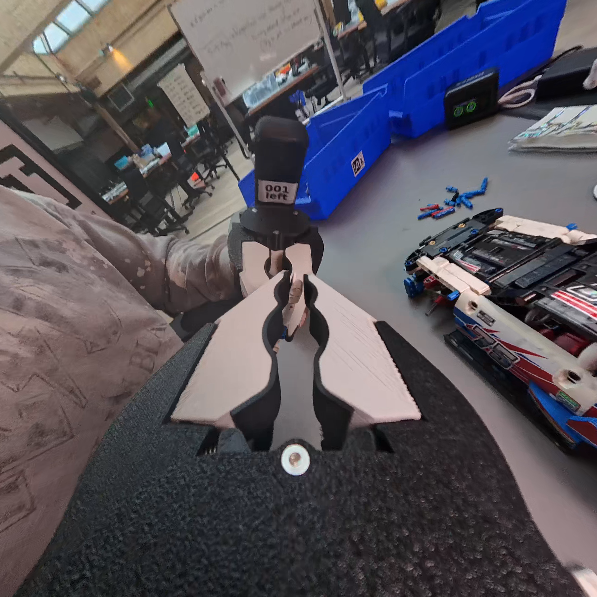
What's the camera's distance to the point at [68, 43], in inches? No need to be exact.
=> About 185 in
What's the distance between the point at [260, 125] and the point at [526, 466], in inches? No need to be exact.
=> About 12 in
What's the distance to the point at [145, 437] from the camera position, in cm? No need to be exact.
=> About 6 cm
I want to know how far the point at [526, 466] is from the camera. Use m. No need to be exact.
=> About 0.15 m
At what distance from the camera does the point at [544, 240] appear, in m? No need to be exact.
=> About 0.18 m
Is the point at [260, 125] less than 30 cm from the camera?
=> Yes
